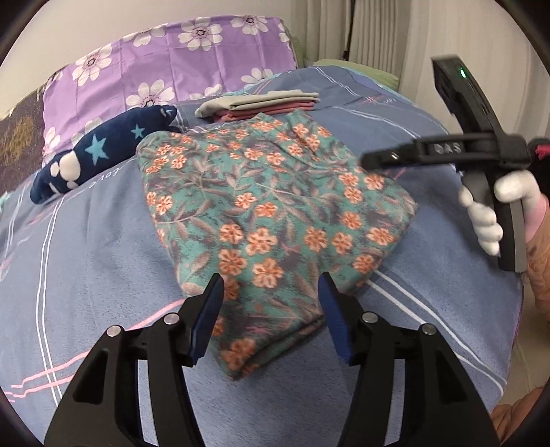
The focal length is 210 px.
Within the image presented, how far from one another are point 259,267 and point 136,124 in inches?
13.71

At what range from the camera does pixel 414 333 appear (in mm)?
65

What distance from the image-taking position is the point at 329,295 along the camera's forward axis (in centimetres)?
9.7

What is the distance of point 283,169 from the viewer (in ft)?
0.660

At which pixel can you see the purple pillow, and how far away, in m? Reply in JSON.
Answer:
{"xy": [172, 58], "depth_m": 0.717}

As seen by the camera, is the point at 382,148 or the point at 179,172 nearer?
the point at 179,172

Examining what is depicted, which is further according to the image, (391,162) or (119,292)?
(391,162)

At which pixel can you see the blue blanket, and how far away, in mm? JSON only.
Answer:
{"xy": [103, 275], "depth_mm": 146}

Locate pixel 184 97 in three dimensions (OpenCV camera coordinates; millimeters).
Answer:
(-417, -597, 809)

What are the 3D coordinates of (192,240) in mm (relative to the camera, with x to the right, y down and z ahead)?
(-58, 12, 145)

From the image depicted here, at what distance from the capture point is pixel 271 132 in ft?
0.834

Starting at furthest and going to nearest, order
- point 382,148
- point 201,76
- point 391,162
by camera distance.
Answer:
point 201,76 → point 382,148 → point 391,162

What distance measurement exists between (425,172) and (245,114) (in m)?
0.346

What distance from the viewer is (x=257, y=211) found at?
166 mm

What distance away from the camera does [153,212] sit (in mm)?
169

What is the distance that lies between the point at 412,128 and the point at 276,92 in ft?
1.108

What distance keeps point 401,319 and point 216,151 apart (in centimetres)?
24.1

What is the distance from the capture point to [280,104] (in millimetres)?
400

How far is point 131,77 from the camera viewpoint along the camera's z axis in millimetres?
647
